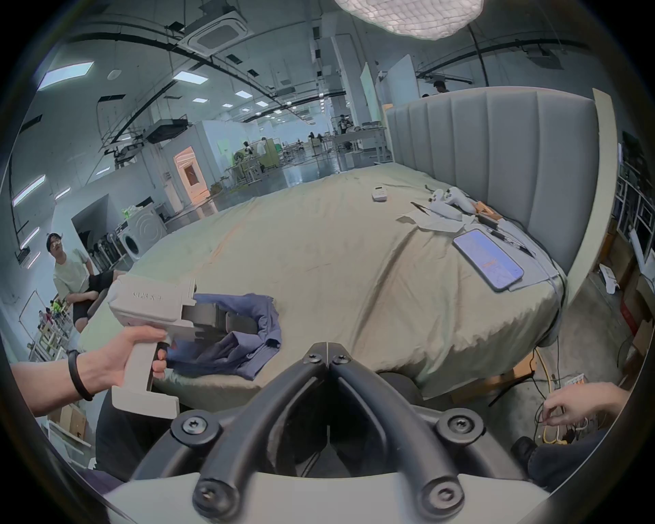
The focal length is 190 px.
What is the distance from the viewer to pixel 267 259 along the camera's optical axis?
49.1 centimetres

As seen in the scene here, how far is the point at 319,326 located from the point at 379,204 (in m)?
0.468

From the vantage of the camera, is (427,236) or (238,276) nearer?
(427,236)

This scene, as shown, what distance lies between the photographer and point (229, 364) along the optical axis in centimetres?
24.7

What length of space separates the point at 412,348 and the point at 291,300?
0.226 metres

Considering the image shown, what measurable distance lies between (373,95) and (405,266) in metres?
4.241

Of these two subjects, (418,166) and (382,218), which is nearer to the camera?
(382,218)

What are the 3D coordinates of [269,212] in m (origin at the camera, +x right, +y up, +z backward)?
(-0.256, 0.218, -0.812)

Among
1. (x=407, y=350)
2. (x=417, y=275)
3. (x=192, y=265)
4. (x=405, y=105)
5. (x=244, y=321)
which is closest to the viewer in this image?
(x=407, y=350)

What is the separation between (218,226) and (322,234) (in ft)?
2.115

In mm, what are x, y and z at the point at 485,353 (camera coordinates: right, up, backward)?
(230, -133, -199)

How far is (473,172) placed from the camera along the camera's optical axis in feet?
1.469

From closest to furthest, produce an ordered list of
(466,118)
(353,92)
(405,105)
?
(466,118)
(405,105)
(353,92)

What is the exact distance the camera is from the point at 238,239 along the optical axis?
0.649 metres

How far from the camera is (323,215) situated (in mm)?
635

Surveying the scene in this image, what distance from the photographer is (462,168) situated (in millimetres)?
495

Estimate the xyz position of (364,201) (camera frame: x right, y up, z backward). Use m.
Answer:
(0.127, 0.211, -0.648)

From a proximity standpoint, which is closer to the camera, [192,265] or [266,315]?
[266,315]

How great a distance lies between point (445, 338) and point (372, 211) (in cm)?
44.1

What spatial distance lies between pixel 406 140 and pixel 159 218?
3.386m

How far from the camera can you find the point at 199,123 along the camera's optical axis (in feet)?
15.031

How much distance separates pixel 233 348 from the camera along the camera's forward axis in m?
0.250

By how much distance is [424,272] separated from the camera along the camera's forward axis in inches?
12.91
